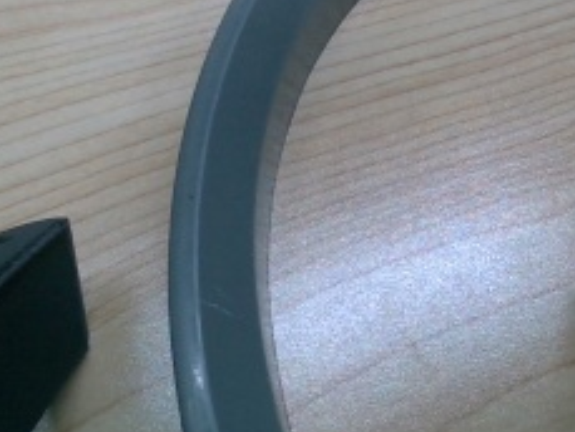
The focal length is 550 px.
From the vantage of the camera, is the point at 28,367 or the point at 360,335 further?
the point at 360,335

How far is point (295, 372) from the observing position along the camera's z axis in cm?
9.1

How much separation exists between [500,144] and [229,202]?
0.060 m

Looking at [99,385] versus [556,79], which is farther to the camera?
[556,79]

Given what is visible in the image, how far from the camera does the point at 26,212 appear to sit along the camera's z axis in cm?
10.7

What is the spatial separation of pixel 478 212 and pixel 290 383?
1.91 inches

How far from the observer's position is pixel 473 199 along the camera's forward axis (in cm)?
10.5

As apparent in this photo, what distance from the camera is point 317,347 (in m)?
0.093

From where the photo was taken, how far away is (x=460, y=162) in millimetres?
109

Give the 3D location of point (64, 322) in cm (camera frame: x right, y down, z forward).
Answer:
(-3.2, 1.6, 7.9)

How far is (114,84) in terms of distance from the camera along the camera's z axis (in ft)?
0.394

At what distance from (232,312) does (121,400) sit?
30mm

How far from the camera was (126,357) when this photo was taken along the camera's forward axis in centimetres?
9.4

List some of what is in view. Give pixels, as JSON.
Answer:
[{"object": "ring", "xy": [217, 277]}]

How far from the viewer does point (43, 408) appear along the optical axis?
0.074 metres

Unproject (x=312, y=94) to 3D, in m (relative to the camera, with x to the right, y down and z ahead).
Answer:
(0.006, -0.026, 0.117)

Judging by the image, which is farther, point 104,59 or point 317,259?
point 104,59

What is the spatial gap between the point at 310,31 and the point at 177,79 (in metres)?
0.031
